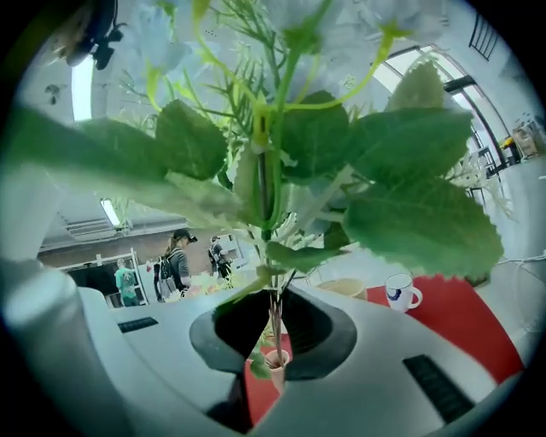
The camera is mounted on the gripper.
How far into the scene is the point at column 332, row 286, counting from the camera, in centimetres? Just the number.

44.1

